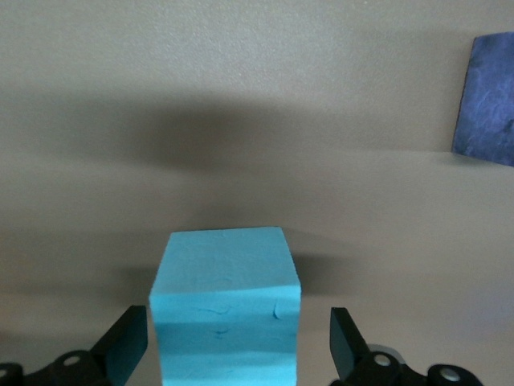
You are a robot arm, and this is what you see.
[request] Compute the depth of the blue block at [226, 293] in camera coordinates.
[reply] Around 12.5 centimetres
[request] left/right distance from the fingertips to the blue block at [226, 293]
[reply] Left: 0.3 centimetres
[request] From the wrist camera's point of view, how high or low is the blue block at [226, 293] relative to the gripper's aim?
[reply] Up: 2.7 centimetres
